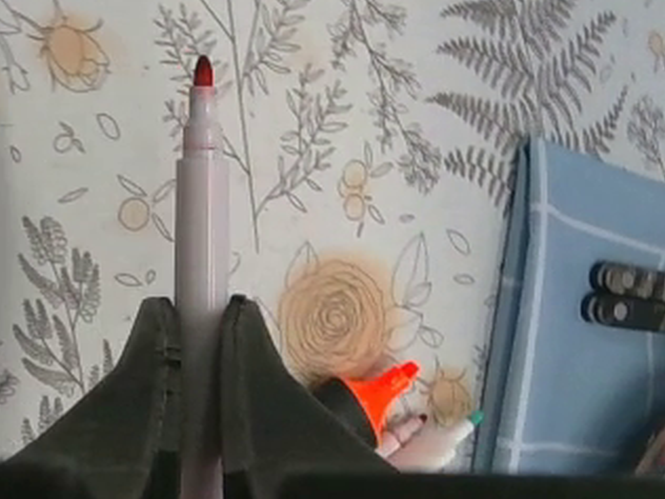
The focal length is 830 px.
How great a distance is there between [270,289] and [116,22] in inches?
3.61

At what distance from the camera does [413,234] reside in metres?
0.285

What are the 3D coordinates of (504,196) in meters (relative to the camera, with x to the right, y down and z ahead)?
(0.061, -0.019, 0.308)

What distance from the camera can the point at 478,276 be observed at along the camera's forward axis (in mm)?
303

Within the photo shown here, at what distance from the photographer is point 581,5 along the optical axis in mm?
327

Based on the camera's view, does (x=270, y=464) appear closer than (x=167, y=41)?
Yes

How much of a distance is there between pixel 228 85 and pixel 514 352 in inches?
5.32

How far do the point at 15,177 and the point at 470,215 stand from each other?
0.521ft

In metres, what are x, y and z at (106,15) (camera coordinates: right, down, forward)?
(-0.063, -0.065, 0.222)

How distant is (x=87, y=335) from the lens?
0.730ft

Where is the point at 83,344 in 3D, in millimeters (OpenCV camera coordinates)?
(-69, 26, 222)

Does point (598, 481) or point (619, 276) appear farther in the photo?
point (619, 276)

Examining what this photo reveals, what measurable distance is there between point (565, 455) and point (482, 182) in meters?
0.106

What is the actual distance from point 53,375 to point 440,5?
178 millimetres

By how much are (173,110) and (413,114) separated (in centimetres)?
8.8

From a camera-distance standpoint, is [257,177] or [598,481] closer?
[598,481]

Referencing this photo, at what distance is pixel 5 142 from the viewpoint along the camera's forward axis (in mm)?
207

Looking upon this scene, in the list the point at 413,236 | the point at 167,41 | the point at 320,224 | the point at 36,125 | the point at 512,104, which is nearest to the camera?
the point at 36,125

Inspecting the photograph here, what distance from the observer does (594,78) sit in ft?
1.091

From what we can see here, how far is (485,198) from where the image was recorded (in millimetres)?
303

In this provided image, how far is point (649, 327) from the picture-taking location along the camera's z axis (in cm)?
33.7

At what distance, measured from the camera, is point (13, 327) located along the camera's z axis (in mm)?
211

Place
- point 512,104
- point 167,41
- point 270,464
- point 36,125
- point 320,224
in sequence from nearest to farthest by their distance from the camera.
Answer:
point 270,464 → point 36,125 → point 167,41 → point 320,224 → point 512,104
